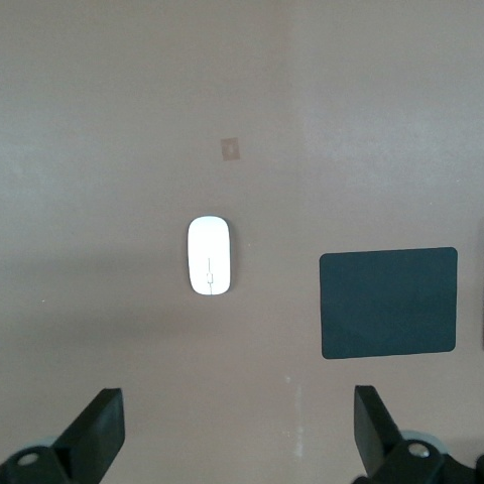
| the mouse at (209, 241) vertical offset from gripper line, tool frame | up by 4 cm |
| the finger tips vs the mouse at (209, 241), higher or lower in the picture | lower |
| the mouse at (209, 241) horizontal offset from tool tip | left by 7 cm |
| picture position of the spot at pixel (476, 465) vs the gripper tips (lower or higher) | lower |
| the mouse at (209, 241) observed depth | 55 cm |
